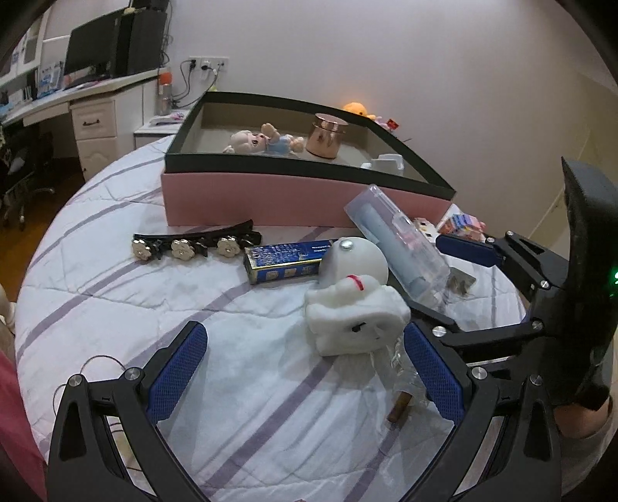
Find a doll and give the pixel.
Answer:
(259, 141)

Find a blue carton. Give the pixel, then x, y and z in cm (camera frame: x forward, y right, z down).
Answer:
(286, 263), at (15.1, -1.1, 0.6)

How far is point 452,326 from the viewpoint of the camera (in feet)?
0.34

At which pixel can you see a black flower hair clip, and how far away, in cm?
[193, 243], 14.4 cm

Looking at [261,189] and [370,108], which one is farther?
[370,108]

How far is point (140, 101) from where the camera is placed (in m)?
0.79

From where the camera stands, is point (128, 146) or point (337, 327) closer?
point (337, 327)

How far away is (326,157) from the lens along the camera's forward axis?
0.30 metres

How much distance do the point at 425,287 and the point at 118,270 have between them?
0.645ft

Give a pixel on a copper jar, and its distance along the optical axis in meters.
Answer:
[326,135], 0.281 meters

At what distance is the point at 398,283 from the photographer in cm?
16.4

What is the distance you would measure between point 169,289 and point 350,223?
15.9 centimetres

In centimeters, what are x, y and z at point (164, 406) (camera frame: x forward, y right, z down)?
(6.0, -4.9, 5.3)

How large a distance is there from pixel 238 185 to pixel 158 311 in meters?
0.10

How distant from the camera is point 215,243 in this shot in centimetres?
15.4

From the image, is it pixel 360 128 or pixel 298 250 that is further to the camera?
pixel 360 128

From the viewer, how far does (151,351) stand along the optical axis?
9.8cm

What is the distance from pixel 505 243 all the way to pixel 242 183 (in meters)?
0.21

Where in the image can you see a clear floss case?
(398, 247)

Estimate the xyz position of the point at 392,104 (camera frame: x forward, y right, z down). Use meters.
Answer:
(1.173, 0.541, -0.912)

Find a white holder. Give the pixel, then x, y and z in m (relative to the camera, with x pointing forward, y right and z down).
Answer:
(386, 162), at (0.206, 0.080, -0.087)

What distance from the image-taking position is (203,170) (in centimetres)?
14.2

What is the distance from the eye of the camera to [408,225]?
0.489 ft
